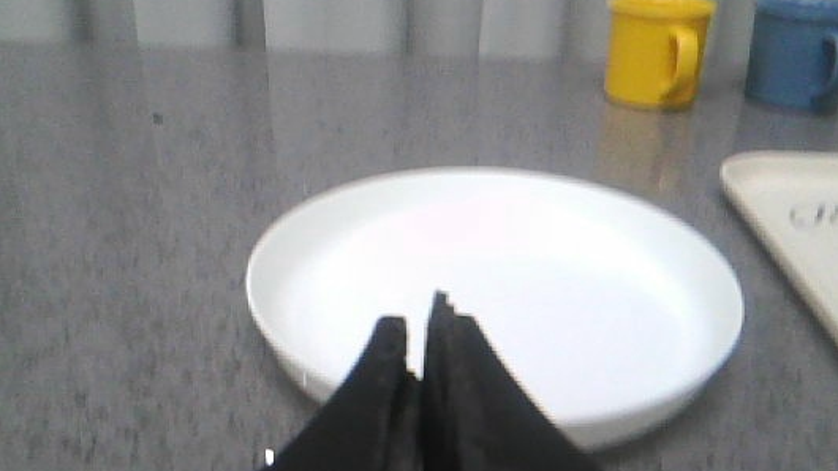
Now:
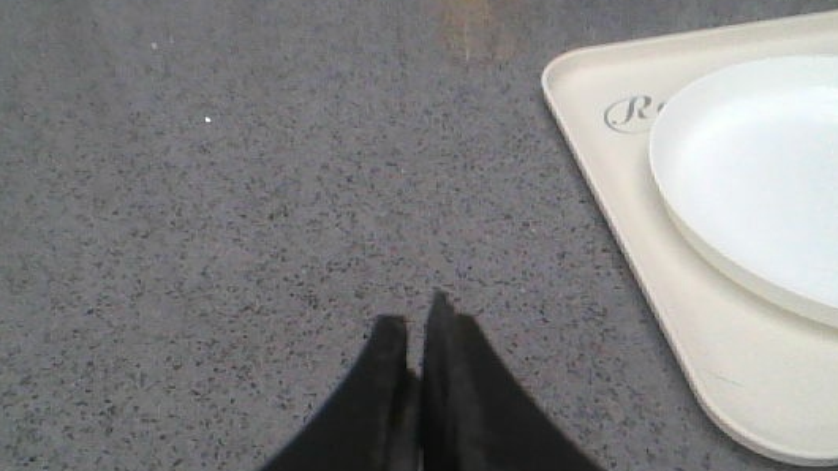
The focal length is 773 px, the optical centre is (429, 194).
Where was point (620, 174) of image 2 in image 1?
[811, 259]
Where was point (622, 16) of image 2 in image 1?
[803, 148]
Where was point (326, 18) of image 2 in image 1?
[494, 115]
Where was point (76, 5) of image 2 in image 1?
[266, 83]
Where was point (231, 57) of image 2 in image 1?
[400, 129]
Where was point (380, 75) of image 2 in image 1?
[545, 157]
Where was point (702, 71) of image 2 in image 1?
out of view
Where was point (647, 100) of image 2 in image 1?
out of view
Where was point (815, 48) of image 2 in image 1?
out of view
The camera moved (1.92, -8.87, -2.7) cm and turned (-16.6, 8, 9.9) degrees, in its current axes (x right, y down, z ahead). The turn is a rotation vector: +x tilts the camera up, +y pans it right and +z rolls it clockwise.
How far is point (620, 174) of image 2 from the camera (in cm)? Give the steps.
Same point in image 1: (811, 259)
Lens distortion: small
Corrected for the turn = (811, 259) rotated by (16.6, -8, -9.9) degrees = (679, -20)
Shift in y = -20 - 174 = -194 px
Pixels from centre = -20 - 194 = -214 px
Depth = (focal length × move down - pixels from centre × move ahead) / shift = (773 × (-8.87) - (-214) × (-2.7)) / (-194) = (-6856.51 - 577.8) / (-194) = -7434.31 / (-194) = 38.3 cm
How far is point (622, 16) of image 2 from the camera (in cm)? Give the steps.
Same point in image 1: (803, 148)
Lens distortion: small
Corrected for the turn = (803, 148) rotated by (16.6, -8, -9.9) degrees = (666, -135)
Shift in y = -135 - 16 = -151 px
Pixels from centre = -135 - 194 = -329 px
Depth = (focal length × move down - pixels from centre × move ahead) / shift = (773 × (-8.87) - (-329) × (-2.7)) / (-151) = (-6856.51 - 888.3) / (-151) = -7744.81 / (-151) = 51.3 cm
